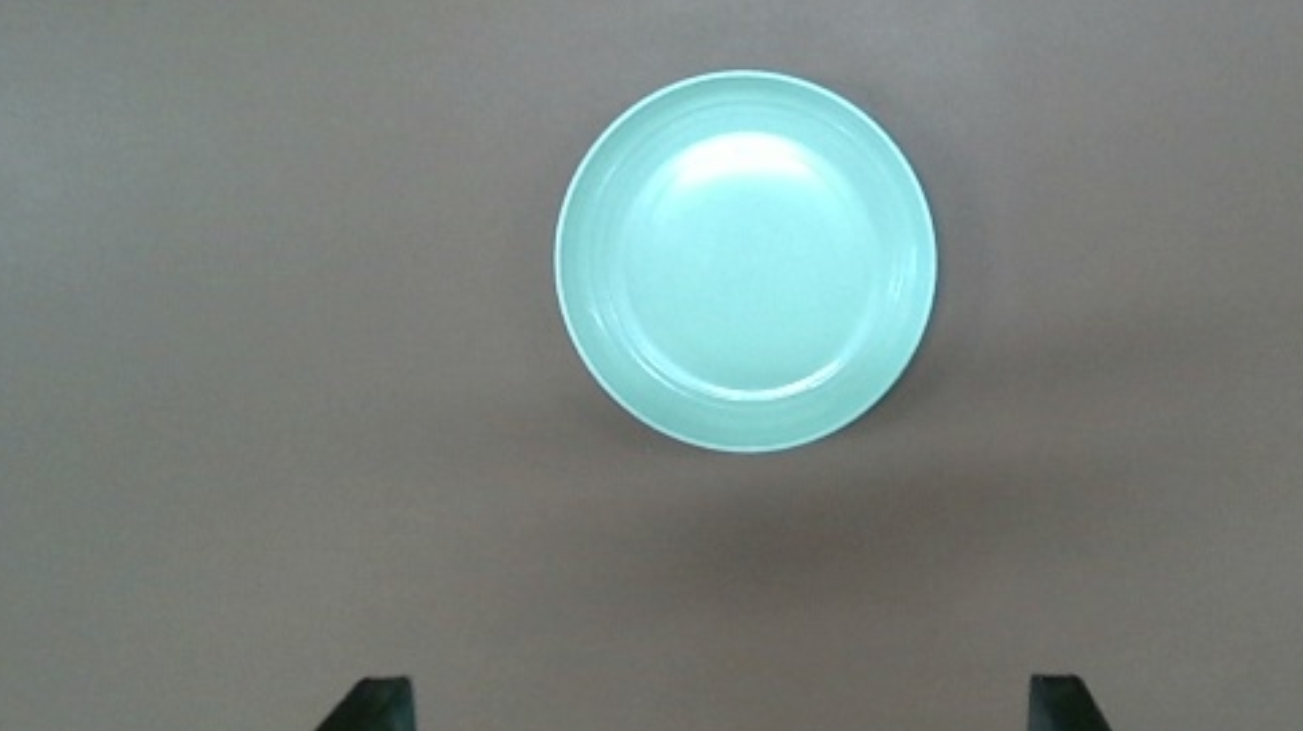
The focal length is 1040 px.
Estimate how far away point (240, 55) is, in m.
0.56
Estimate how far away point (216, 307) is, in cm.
57.3
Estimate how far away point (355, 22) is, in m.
0.55
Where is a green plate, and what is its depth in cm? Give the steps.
Location: (742, 237)
Opposite edges: (745, 71), (745, 450)
Apparent size = 450 - 71 = 379 px
Physical size: about 19.7 cm
Depth = focal length * physical size / apparent size = 1040 * 19.7 / 379 = 54.1 cm
